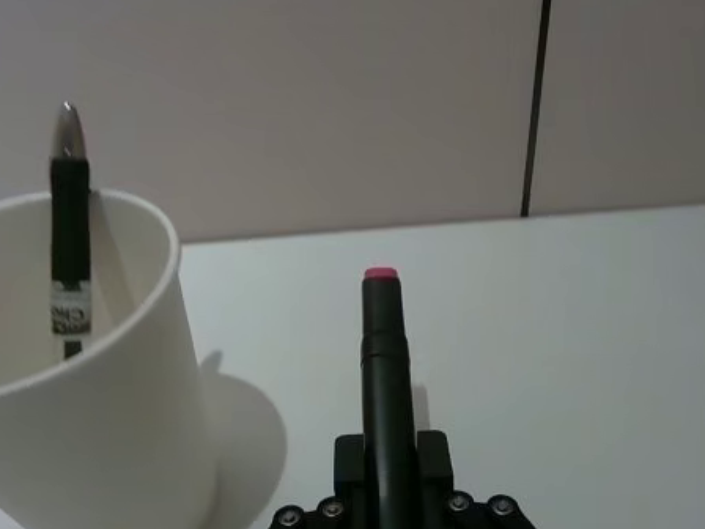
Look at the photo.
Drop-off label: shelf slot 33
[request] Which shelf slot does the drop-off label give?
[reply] The label gives shelf slot 33.
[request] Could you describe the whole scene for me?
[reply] A black gripper holds a dark, pen-like stick with a pink tip upright over a white surface. To the left is a white cup with a pen standing in it, its silver tip pointing up. Behind them is a plain greyish panel with a dark vertical seam.
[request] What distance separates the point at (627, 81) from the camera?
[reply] 31.7 centimeters
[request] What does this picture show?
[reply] It shows a gripper holding a dark stick with a pink end near a white cup that has a pen in it, on a white surface.
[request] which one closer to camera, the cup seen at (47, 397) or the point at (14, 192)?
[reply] the cup seen at (47, 397)
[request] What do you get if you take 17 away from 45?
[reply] Taking 17 away from 45 leaves 28.
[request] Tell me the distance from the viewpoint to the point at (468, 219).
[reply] 37.3 centimeters
